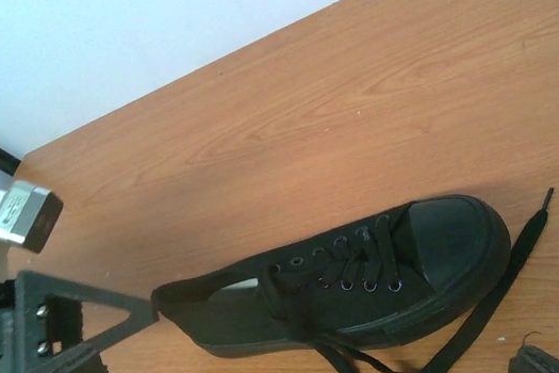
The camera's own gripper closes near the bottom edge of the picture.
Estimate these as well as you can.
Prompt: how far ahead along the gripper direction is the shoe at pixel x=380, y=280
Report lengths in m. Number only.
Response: 0.150

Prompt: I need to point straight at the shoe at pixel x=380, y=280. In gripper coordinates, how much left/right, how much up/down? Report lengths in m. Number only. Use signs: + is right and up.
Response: 0.046, -0.077

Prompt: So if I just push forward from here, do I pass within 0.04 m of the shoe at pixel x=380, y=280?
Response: no

